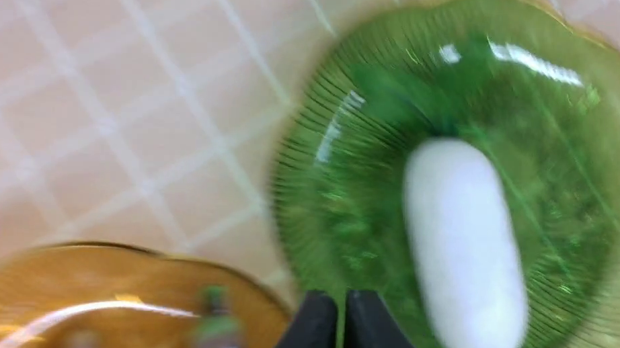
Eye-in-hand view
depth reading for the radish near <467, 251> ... 286 mm
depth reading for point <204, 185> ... 319 mm
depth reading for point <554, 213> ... 354 mm
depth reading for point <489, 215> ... 291 mm
